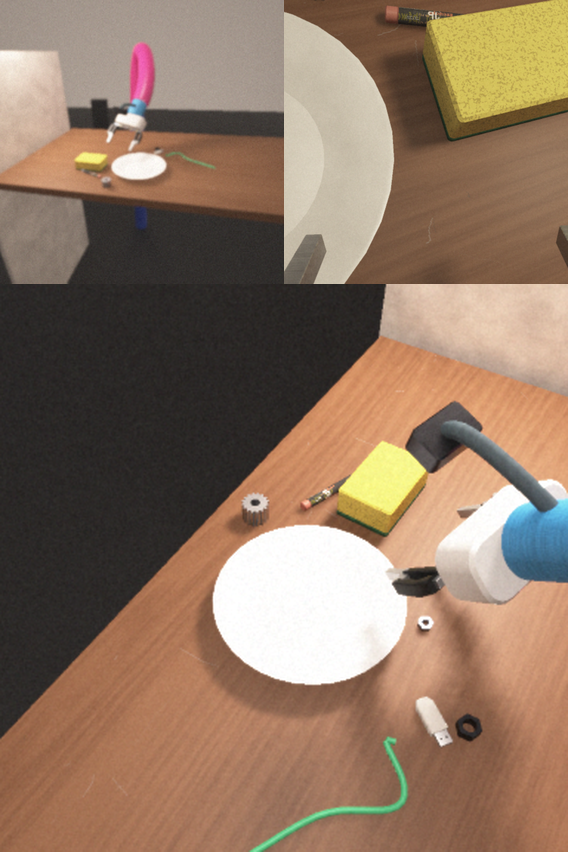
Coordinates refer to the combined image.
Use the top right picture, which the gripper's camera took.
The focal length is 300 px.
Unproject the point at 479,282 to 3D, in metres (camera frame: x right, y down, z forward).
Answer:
(0.031, 0.081, 0.170)

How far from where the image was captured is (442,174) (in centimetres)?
18.6

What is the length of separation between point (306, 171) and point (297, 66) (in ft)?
0.21

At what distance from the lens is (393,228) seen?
0.17m

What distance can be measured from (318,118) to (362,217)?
6.8 centimetres

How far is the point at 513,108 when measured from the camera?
0.529 ft

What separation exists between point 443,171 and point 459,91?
0.05 m

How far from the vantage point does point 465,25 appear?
0.17 m

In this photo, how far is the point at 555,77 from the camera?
0.551 ft

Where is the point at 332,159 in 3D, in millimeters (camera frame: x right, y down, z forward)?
(-54, 10, 177)

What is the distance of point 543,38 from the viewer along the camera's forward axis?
175 millimetres

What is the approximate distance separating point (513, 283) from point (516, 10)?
16.3cm

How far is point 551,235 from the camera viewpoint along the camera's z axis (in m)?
0.18

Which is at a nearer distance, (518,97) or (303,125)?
(518,97)

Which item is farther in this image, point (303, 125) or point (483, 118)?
point (303, 125)

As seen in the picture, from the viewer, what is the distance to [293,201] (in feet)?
0.56
